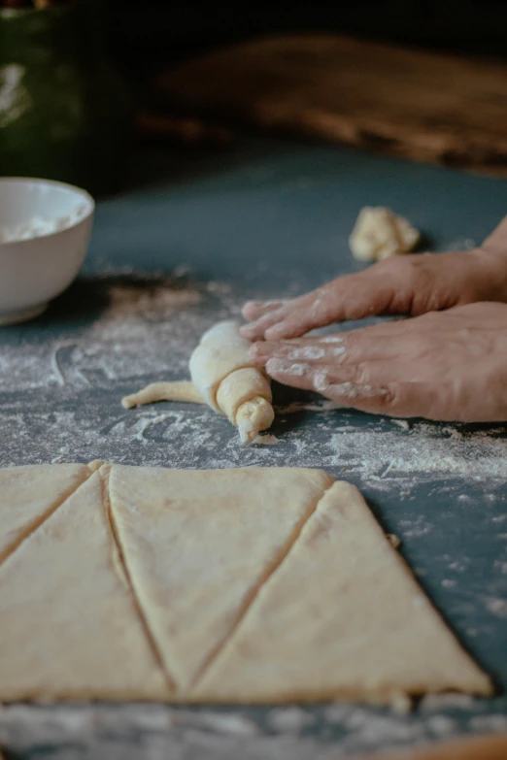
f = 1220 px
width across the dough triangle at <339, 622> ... 131 millimetres
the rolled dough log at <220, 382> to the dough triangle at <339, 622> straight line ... 228 millimetres
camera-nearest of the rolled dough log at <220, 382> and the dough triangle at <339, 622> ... The dough triangle
